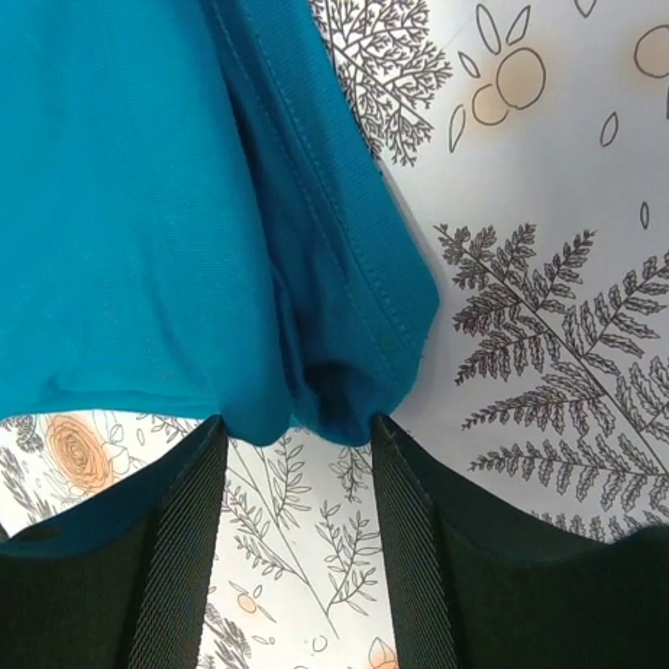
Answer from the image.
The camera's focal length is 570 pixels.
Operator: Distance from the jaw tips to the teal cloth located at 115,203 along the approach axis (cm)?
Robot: About 5 cm, forward only.
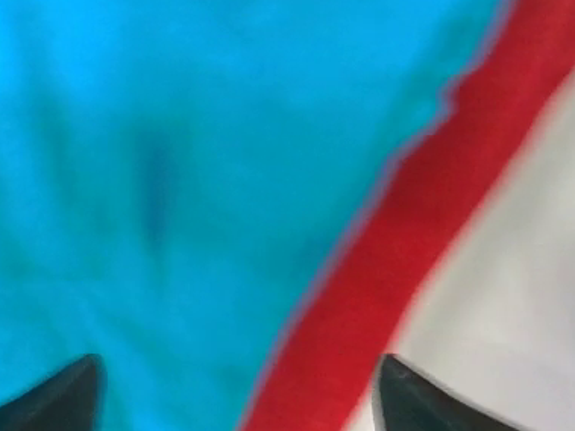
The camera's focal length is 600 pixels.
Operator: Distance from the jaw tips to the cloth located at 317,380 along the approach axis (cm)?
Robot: About 4 cm, forward only.
